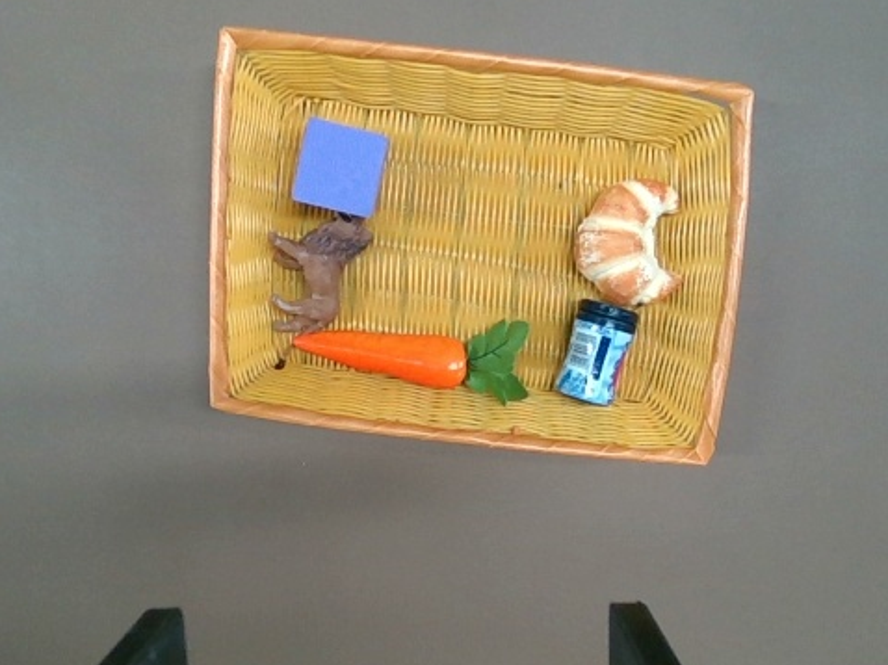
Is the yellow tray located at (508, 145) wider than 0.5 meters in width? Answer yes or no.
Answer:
No.
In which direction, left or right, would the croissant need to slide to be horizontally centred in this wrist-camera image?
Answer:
left
